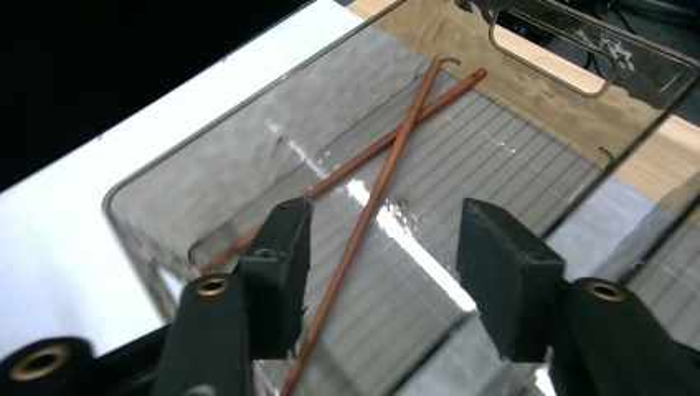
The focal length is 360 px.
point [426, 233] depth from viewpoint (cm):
23
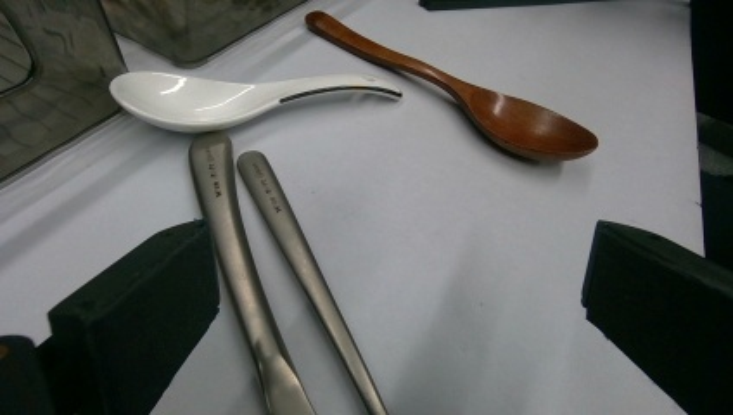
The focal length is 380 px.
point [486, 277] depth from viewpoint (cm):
15
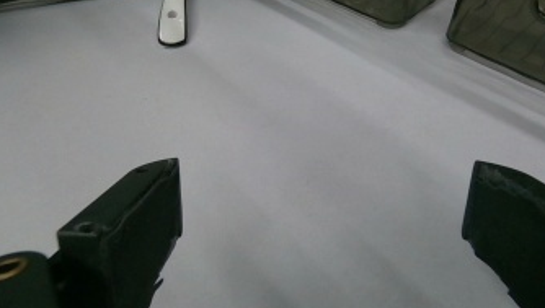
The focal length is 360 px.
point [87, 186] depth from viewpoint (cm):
16
